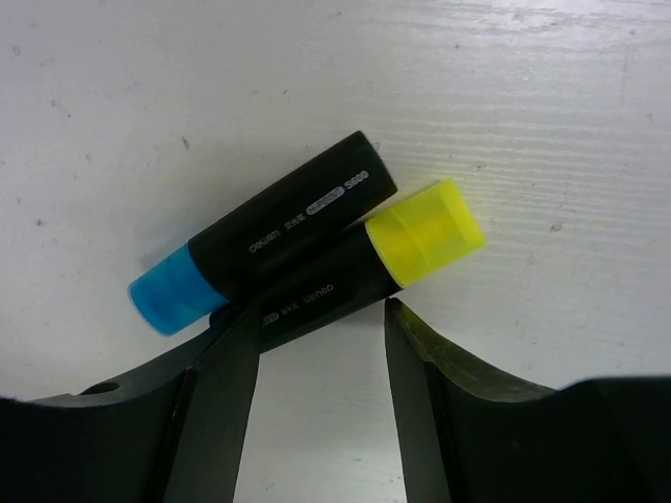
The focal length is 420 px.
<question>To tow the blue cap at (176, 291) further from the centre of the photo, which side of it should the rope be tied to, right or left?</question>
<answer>left</answer>
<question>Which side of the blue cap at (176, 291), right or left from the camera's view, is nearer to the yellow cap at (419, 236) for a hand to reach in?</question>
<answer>right</answer>
